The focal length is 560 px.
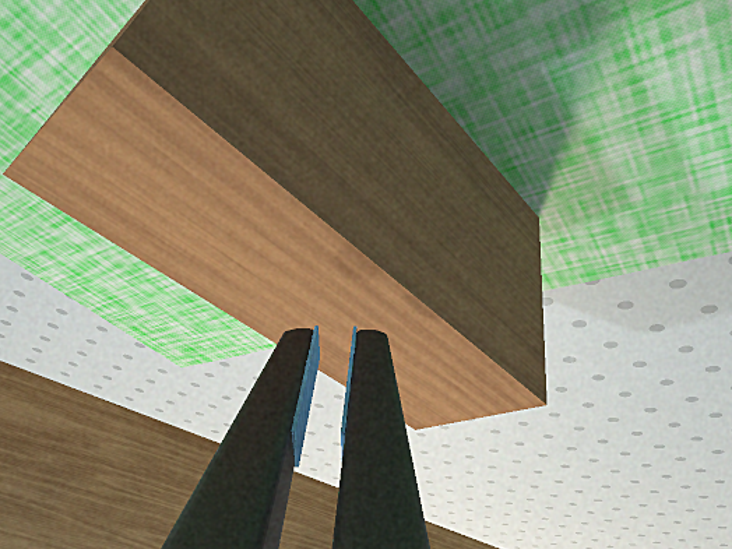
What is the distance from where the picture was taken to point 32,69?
163 mm

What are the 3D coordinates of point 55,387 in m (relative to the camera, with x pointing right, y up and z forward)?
(-0.297, -0.108, 0.549)

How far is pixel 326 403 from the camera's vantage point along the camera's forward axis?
32.2 cm

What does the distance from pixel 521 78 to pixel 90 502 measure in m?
0.55

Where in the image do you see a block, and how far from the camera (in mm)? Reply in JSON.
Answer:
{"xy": [302, 178], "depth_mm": 97}

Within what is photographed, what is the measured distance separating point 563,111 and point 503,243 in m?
0.04

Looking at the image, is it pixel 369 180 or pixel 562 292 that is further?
pixel 562 292

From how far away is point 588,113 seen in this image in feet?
0.47

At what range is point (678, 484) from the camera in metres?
0.34

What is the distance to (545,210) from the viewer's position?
0.17m

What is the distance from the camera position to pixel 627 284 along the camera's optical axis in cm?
19.8

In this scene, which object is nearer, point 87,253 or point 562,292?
point 562,292

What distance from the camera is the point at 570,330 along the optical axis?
22.6 cm

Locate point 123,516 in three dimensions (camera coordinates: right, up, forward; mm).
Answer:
(-227, -227, 540)

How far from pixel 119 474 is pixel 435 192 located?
1.754ft

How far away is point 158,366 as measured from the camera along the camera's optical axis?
0.32 meters

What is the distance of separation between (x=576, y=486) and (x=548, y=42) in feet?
1.05
